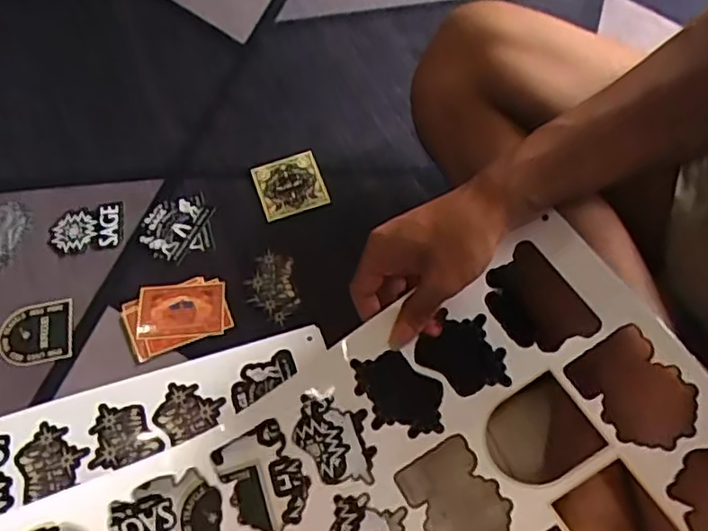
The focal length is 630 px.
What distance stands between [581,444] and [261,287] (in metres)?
0.30

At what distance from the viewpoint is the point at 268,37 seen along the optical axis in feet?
2.46

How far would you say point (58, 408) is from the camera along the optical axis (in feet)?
1.64

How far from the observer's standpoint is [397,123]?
663 millimetres

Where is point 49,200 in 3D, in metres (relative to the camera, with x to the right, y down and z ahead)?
(-0.313, -0.067, 0.635)

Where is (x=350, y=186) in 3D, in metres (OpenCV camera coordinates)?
(-0.004, -0.079, 0.635)

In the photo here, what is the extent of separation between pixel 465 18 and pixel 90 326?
0.42m

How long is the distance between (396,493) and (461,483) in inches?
3.36

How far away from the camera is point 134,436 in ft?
1.60

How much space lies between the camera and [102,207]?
63.1 centimetres

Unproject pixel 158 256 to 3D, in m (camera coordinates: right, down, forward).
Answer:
(-0.191, -0.008, 0.609)

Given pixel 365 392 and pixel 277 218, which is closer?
pixel 365 392

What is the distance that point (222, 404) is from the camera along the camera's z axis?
19.81 inches

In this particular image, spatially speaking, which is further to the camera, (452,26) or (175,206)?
(175,206)

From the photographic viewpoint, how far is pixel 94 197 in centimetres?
63.2

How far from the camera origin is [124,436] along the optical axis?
19.23 inches

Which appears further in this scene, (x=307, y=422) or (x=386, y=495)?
(x=307, y=422)

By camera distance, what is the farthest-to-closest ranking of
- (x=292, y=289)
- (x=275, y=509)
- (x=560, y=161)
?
(x=292, y=289) > (x=275, y=509) > (x=560, y=161)

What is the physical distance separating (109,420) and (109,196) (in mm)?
245

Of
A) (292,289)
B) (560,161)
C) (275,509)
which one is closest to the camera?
(560,161)

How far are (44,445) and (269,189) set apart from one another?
312mm

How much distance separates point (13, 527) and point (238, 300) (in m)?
0.26

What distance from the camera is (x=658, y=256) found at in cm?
48.3
